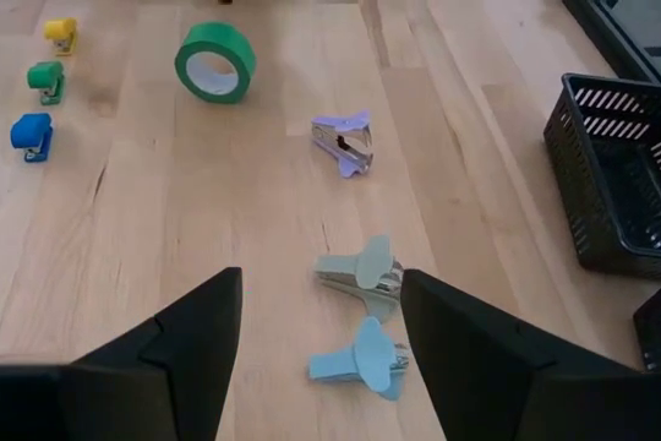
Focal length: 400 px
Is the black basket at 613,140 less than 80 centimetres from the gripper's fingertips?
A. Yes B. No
A. Yes
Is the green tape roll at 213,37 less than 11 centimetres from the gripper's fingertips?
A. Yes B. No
B. No
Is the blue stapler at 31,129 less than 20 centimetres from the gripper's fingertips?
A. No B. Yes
A. No
